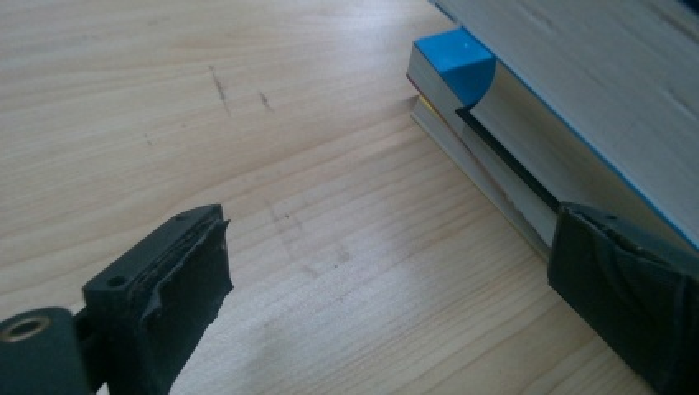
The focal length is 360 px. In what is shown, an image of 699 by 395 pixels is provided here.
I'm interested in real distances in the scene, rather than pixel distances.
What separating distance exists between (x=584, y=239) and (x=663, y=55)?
0.053 metres

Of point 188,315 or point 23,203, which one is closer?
point 188,315

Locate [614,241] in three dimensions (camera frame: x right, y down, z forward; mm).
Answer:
(55, 9, 74)

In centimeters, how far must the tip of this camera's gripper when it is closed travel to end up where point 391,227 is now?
5.7

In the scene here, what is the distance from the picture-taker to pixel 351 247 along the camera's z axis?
0.163 m

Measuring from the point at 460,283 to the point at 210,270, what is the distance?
11.3cm

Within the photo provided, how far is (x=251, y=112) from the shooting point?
19.6 centimetres

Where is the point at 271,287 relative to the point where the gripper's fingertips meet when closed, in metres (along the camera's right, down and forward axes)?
(-0.043, 0.030, 0.037)

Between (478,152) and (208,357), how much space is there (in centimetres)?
14.6

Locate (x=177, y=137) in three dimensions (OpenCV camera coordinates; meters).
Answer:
(-0.089, -0.031, 0.184)

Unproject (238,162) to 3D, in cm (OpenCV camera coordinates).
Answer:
(-5.6, -1.8, 18.0)

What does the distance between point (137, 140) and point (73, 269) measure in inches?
2.67

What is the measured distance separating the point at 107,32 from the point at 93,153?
0.309 ft

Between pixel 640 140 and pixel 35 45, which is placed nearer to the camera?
pixel 640 140

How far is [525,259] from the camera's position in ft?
0.549

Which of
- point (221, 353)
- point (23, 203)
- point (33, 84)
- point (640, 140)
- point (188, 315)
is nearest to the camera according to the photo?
point (188, 315)

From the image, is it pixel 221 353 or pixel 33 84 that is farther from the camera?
pixel 33 84

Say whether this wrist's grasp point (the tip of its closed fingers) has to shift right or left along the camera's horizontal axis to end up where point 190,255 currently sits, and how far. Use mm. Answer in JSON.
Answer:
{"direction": "left", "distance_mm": 43}

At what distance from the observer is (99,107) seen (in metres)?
0.188

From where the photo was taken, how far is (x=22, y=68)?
0.646ft

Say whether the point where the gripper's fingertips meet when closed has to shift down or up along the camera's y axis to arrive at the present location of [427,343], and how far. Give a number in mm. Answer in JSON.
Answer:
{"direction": "down", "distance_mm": 52}

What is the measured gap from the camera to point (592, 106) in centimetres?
10.9

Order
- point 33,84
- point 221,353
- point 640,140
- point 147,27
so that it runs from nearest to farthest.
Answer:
point 640,140, point 221,353, point 33,84, point 147,27

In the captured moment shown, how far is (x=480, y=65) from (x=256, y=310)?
0.156 meters

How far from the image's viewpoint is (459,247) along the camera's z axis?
16.8 centimetres

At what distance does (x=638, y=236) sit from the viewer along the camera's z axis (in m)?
0.073

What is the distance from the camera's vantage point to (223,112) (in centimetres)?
19.5
